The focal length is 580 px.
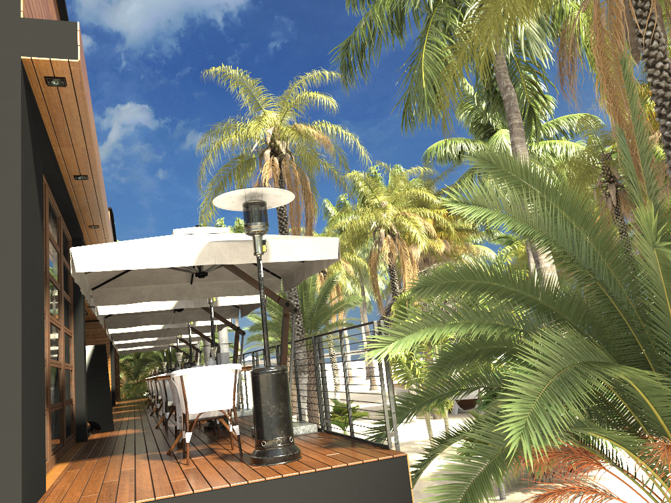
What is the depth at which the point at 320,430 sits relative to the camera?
6109 mm

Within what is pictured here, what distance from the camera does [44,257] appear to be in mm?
5759

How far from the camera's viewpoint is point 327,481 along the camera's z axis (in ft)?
13.2

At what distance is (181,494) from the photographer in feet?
12.1

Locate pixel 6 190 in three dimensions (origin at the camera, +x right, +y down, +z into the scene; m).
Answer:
(-2.14, -0.32, 3.77)

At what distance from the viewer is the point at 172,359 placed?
113 ft

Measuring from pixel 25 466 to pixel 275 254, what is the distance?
2.59m

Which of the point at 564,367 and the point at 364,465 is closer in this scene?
the point at 564,367

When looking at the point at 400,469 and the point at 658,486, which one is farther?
the point at 658,486

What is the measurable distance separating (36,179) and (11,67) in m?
0.88

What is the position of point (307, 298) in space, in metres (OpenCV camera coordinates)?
(-1.02, 2.16, 21.37)

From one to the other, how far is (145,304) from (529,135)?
10.9m

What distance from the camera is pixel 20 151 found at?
3.85 metres

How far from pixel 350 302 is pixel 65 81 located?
17620 mm

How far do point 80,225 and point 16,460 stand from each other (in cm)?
536

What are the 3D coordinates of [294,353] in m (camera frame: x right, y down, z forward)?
(-0.49, 1.37, 7.02)

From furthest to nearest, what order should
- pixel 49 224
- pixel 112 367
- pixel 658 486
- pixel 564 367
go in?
pixel 112 367, pixel 49 224, pixel 658 486, pixel 564 367

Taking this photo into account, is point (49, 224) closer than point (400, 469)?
No

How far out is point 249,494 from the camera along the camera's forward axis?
12.6ft

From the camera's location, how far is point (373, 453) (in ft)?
14.4

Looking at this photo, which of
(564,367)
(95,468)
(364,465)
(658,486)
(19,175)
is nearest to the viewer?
(564,367)

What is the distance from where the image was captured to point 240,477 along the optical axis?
403 centimetres

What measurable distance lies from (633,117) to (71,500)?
5135 millimetres
